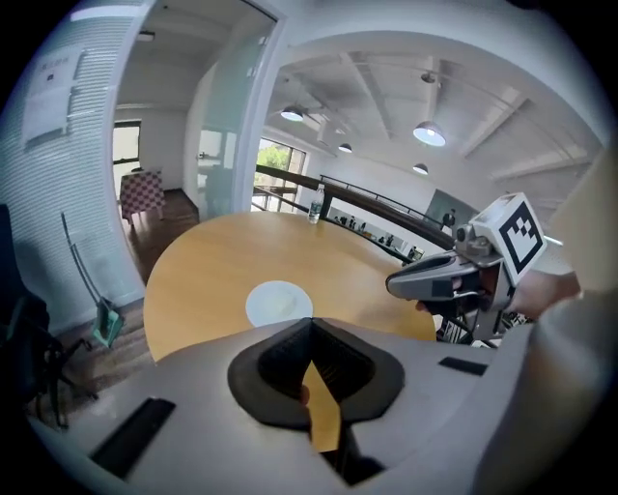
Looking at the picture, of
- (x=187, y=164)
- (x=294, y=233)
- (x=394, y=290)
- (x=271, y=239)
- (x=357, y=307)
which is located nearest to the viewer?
(x=394, y=290)

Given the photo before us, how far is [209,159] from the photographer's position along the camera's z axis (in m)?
1.237

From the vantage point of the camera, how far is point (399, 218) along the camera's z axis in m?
0.716

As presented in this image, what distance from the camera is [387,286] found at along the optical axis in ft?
0.556

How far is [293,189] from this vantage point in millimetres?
6015

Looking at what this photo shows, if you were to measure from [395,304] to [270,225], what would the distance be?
60.6 centimetres

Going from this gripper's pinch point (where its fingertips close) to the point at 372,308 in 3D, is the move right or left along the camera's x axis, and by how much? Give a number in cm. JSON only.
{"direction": "right", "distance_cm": 17.0}

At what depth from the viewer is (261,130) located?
95.9cm

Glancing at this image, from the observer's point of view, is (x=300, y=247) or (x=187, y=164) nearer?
(x=300, y=247)

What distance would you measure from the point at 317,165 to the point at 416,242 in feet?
16.602

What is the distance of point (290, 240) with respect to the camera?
1.986 feet

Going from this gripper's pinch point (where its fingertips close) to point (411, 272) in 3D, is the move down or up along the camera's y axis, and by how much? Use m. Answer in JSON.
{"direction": "up", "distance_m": 0.022}

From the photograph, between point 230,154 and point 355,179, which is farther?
point 355,179

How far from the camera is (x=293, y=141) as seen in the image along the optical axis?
441.4 centimetres

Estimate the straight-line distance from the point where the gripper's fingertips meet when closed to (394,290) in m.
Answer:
0.110

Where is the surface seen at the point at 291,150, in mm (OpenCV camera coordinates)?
(-706, -3687, 4948)

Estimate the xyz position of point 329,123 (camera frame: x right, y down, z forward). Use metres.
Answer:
(0.556, -3.413, 3.290)

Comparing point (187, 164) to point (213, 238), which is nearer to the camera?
point (213, 238)

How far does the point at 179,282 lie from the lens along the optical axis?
11.12 inches

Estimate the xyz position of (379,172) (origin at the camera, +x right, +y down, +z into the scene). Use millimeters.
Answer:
(2758, -2951, 5106)

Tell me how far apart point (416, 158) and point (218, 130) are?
6.117 meters

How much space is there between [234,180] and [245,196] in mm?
177

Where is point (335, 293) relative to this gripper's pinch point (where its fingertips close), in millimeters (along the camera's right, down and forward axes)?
(66, 80, 291)

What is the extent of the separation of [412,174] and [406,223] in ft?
18.744

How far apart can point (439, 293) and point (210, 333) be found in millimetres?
356

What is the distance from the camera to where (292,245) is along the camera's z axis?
0.574 m

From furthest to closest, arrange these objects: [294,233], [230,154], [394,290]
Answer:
[230,154], [294,233], [394,290]
